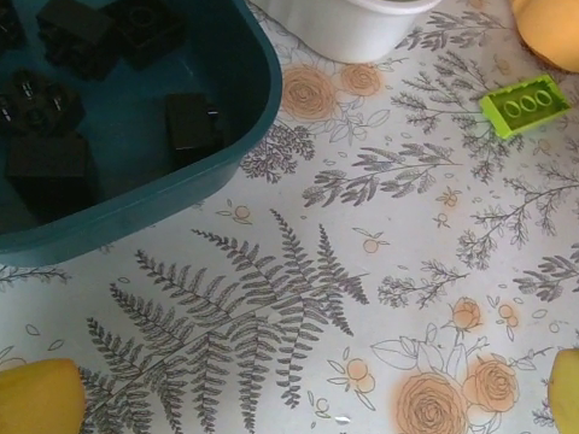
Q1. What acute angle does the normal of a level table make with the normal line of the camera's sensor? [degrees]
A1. 25 degrees

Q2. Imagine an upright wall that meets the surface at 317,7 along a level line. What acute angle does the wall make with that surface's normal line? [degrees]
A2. 80 degrees

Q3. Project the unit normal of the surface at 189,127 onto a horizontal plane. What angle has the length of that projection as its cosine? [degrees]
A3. 86 degrees

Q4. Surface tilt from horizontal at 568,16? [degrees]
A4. 77 degrees

